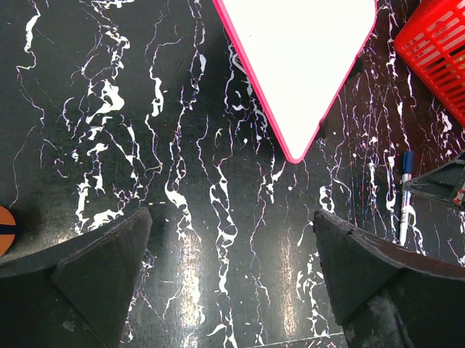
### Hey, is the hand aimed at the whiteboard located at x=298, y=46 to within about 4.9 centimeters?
no

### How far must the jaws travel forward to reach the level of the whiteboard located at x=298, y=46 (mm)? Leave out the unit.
241

